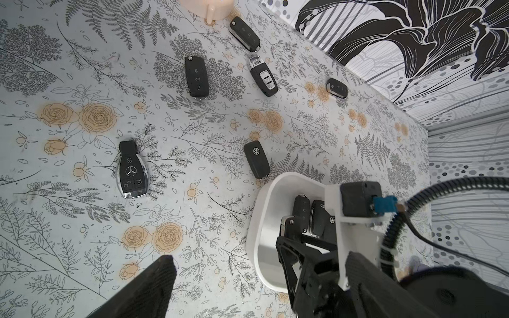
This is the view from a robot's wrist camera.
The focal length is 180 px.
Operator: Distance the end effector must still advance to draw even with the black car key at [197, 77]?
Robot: 0.260 meters
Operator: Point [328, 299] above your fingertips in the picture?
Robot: no
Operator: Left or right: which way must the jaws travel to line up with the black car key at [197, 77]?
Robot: left
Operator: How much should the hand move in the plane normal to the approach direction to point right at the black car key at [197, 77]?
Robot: 0.100 meters to the left; 0.068 meters up
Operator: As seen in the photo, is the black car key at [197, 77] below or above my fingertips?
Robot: above
